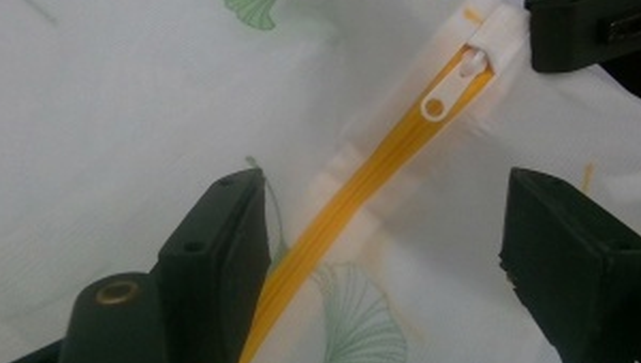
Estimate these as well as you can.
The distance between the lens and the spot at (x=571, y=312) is 75 millimeters.
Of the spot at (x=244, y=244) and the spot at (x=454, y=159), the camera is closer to the spot at (x=244, y=244).
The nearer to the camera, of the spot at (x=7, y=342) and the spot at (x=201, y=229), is the spot at (x=201, y=229).
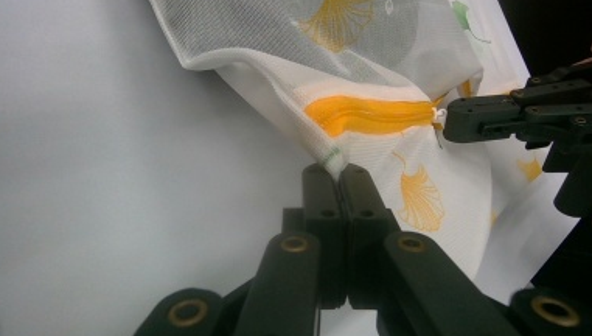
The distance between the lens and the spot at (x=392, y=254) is 67 millimeters.
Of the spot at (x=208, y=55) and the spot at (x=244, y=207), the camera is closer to the spot at (x=208, y=55).
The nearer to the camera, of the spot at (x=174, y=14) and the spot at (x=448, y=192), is the spot at (x=174, y=14).
